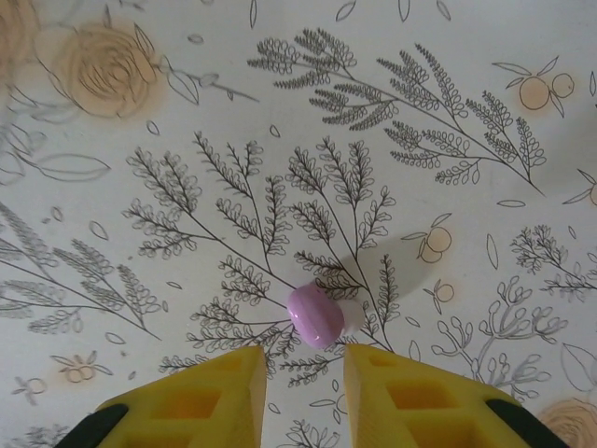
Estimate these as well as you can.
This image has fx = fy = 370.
The camera depth at the surface at [270, 203] is 12.1cm.
The surface at [29, 57] is at a depth of 10.5cm.
The surface at [49, 354] sits 12.0cm from the camera.
The camera's distance to the surface at [103, 265] comes out to 11.8cm.
The surface at [114, 69] is at a depth of 10.9cm.
In the real scene, the surface at [378, 263] and the surface at [114, 69] are separated by 10.5cm, point to point.
